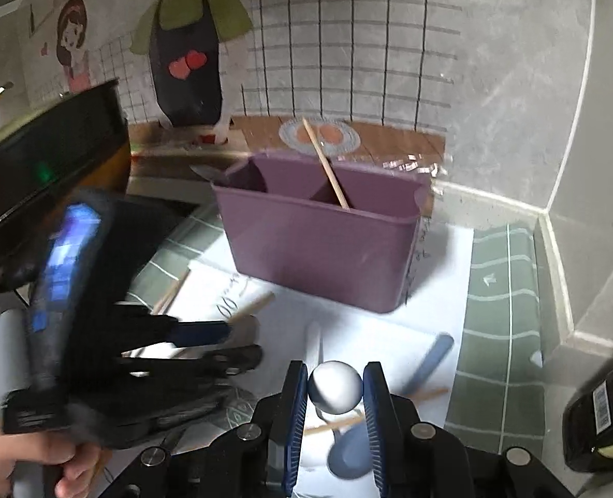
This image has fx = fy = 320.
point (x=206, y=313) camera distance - 11.8 inches
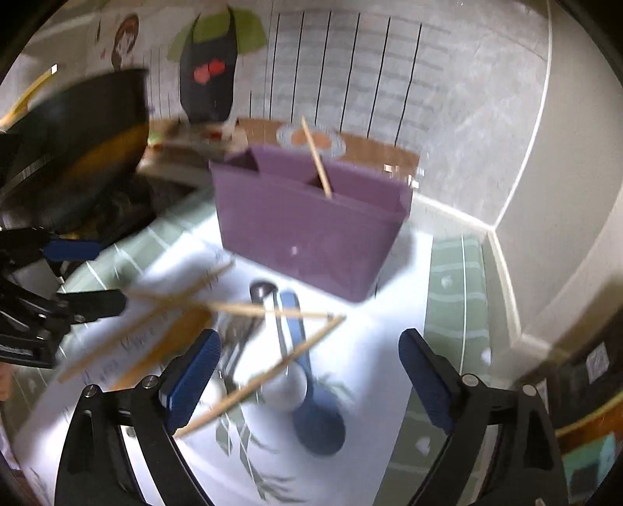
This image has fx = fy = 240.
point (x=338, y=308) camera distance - 9.0 inches
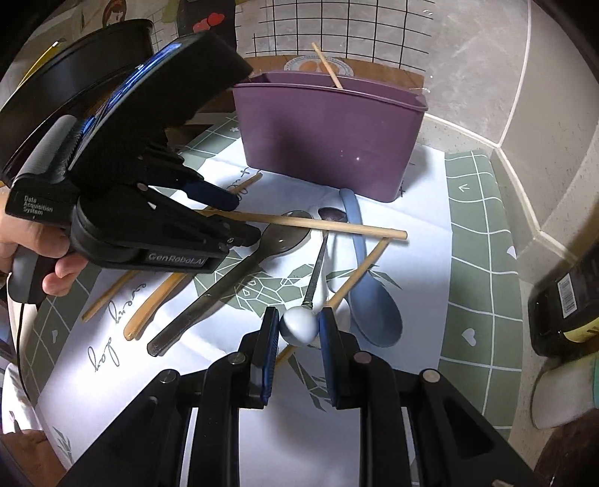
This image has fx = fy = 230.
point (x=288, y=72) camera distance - 8.3 inches
